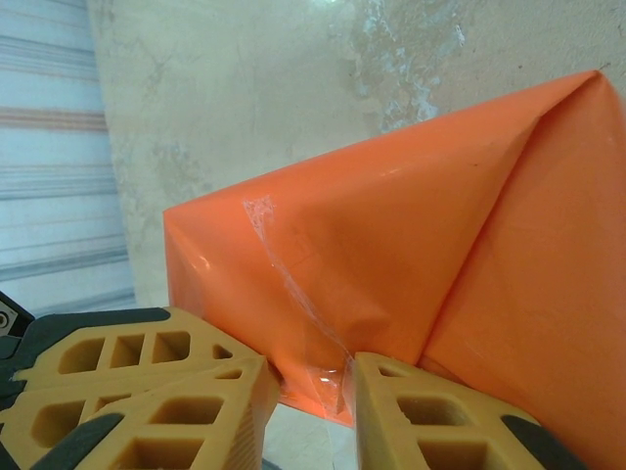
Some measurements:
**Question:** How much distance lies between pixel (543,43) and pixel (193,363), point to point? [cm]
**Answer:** 20.8 centimetres

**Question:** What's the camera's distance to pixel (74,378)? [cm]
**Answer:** 10.0 centimetres

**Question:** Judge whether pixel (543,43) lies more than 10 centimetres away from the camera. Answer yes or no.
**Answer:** yes

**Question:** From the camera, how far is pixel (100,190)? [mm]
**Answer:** 637 millimetres

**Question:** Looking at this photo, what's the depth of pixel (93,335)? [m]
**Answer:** 0.111 metres

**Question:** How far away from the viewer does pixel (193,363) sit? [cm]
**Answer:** 10.6 centimetres

